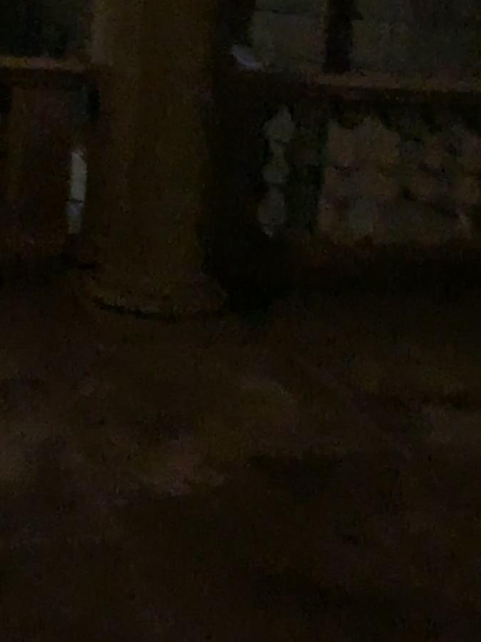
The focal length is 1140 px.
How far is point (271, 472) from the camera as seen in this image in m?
3.32

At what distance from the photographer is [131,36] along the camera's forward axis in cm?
441

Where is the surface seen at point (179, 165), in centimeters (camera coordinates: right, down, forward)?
(-23, -59, 429)

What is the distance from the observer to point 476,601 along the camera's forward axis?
2.75 metres

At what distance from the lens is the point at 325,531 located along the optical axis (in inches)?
118

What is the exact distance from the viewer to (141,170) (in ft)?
14.3

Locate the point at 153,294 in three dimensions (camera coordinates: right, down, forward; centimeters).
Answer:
(-34, -10, 444)

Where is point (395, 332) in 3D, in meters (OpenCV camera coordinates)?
(0.63, 0.04, 4.78)

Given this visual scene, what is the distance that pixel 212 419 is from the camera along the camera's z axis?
12.0 feet

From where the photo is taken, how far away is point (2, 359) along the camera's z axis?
3962 millimetres

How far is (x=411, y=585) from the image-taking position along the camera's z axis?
110 inches

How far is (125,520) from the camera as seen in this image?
115 inches
